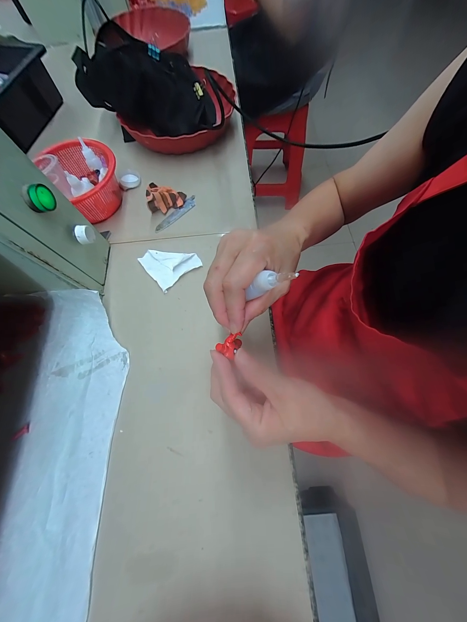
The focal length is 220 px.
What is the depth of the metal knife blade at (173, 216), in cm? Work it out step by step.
Endpoints: (155, 232), (194, 198)
Real size ~ 9.8 cm
Size in pixels = sqrt((194 - 155)**2 + (232 - 198)**2) = 52 px
Distance from the camera = focal length * real size / size in pixels = 220 * 9.8 / 52 = 41.5 cm
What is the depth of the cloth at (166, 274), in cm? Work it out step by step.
Endpoints: (157, 283), (196, 254)
Real size ~ 8.4 cm
Size in pixels = sqrt((196 - 157)**2 + (283 - 254)**2) = 49 px
Distance from the camera = focal length * real size / size in pixels = 220 * 8.4 / 49 = 37.7 cm
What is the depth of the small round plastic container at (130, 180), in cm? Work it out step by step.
Endpoints: (119, 181), (140, 181)
Real size ~ 4.4 cm
Size in pixels = 140 - 119 = 21 px
Distance from the camera = focal length * real size / size in pixels = 220 * 4.4 / 21 = 46.1 cm
